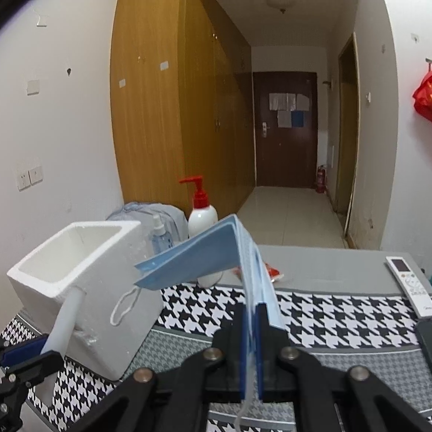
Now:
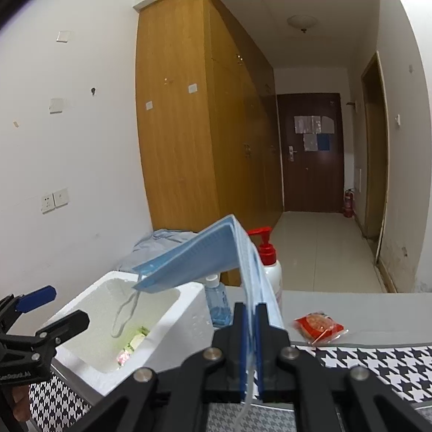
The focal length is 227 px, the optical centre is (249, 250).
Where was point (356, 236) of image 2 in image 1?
[327, 210]
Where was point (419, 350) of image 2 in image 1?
[359, 299]
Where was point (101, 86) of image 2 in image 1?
[77, 67]
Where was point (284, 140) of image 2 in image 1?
[257, 117]
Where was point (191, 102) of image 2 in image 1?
[162, 78]
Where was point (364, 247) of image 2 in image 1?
[334, 222]
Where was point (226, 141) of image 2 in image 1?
[195, 115]
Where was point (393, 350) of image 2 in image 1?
[331, 297]
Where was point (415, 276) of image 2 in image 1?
[381, 246]
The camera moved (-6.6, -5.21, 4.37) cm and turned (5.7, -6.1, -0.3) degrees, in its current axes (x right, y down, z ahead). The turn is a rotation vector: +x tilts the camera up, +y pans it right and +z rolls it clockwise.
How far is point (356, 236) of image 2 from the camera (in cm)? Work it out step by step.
In image 1: (327, 210)
Lens distortion: too large to triangulate
Depth by eye ≈ 263.7 cm
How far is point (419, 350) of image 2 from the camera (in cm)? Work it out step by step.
In image 1: (359, 299)
Lens distortion: too large to triangulate
Depth by eye ≈ 28.4 cm
